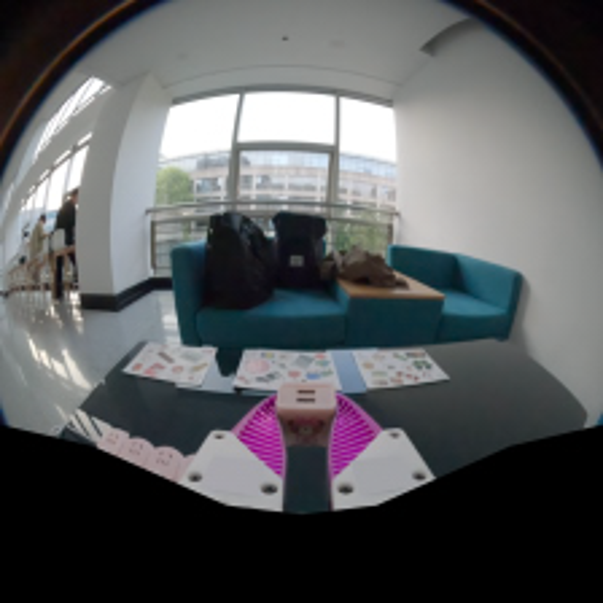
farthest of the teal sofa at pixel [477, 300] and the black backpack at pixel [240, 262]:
teal sofa
